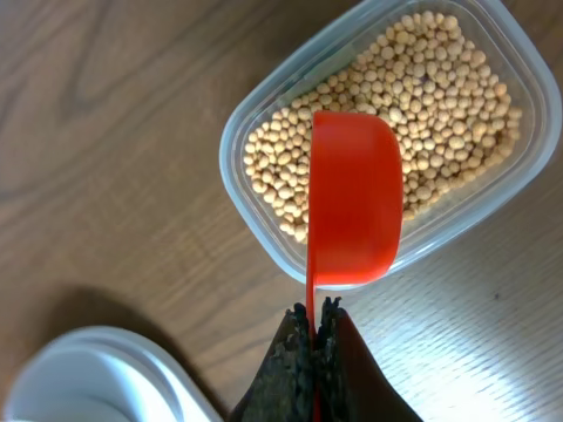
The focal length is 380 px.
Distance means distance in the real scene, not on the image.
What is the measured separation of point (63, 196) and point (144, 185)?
0.07 meters

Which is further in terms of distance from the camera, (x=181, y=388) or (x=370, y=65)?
(x=181, y=388)

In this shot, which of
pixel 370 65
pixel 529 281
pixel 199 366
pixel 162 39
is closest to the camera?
pixel 370 65

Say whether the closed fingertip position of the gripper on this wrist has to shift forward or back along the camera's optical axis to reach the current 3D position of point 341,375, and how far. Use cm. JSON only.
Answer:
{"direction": "back", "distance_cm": 3.0}

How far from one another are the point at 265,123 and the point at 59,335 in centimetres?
26.1

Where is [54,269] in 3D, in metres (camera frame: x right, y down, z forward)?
(-0.185, 0.047, 0.322)

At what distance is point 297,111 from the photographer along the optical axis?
211mm

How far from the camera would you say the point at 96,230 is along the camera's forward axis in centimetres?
30.9

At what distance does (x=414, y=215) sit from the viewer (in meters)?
0.20

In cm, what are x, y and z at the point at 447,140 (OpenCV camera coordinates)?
(9.3, -4.0, 20.6)

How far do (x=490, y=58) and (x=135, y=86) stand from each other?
0.778ft

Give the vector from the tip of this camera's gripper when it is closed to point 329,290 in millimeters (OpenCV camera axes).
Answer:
(28, 23, 178)

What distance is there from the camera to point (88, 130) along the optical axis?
30.1 centimetres

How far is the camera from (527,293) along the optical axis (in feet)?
0.79

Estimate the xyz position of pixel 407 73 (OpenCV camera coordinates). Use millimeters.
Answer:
(69, -75, 203)

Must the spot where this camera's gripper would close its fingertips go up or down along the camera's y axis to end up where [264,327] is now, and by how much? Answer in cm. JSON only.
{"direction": "down", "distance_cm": 5.3}

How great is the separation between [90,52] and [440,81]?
0.25 metres

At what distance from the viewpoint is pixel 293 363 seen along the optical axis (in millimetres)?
74

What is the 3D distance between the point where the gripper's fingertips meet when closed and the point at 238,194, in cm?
12.1

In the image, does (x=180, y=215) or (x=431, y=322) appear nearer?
(x=431, y=322)

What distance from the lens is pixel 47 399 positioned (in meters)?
0.28

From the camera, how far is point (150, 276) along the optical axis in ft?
0.99

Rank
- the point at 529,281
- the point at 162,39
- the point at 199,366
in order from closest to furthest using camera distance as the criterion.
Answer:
1. the point at 529,281
2. the point at 162,39
3. the point at 199,366

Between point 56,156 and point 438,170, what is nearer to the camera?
point 438,170

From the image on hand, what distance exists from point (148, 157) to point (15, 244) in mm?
143

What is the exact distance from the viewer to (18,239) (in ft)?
1.07

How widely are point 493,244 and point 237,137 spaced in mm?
178
